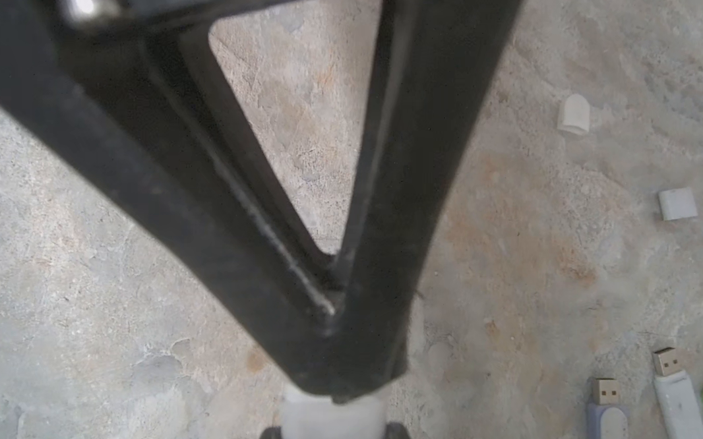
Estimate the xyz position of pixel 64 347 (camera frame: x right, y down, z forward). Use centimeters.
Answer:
(-13.3, 5.5, 20.3)

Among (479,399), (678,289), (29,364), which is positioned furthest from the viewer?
(678,289)

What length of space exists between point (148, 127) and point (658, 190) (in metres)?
0.303

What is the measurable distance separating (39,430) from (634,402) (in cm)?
30.3

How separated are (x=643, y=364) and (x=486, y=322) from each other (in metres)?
0.096

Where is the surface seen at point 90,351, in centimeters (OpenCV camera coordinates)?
(-12.2, 5.7, 20.5)

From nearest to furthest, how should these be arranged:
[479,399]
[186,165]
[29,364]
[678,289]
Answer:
[186,165], [29,364], [479,399], [678,289]

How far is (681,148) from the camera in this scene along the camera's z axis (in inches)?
11.01

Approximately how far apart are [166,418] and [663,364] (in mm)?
263

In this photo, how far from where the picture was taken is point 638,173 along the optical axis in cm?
27.3

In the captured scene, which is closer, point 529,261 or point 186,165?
point 186,165

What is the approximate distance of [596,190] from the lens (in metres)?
0.266

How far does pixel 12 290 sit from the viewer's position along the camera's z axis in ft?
0.658

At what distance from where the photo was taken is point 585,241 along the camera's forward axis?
26.2 cm

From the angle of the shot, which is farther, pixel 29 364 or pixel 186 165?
pixel 29 364

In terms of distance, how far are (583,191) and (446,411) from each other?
0.140 meters

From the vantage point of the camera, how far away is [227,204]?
0.064 meters

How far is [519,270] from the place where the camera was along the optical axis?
9.95 inches

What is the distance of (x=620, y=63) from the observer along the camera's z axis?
27.7 cm

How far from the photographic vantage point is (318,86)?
239mm

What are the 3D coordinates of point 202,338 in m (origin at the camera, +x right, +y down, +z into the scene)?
(-0.073, 0.053, 0.216)

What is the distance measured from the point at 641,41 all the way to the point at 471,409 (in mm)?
233

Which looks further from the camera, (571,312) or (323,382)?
(571,312)
